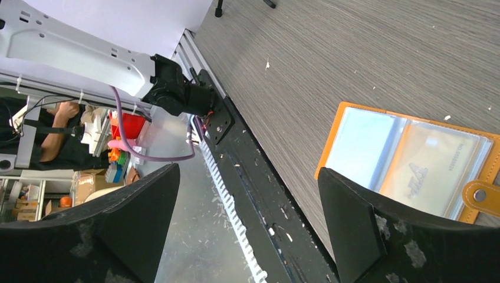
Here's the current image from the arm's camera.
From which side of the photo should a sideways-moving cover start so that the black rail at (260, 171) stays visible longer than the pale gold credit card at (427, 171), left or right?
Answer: Right
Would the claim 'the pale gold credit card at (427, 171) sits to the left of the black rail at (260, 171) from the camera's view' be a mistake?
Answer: Yes
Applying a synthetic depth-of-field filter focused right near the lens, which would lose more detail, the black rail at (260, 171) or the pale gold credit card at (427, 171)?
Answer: The black rail
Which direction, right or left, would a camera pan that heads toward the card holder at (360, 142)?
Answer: Right
